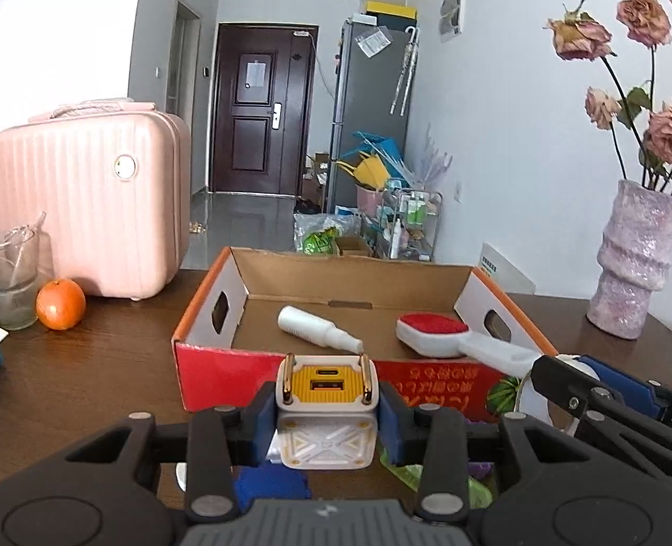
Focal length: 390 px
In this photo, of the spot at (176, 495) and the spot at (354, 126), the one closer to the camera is the spot at (176, 495).
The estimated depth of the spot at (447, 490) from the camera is 6.2 cm.
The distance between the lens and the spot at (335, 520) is 5.4 cm.
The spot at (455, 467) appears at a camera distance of 6.9 cm.
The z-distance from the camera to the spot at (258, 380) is 28.6 cm.
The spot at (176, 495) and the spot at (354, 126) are 292.1 cm apart.
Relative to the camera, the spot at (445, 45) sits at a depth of 199.9 cm.
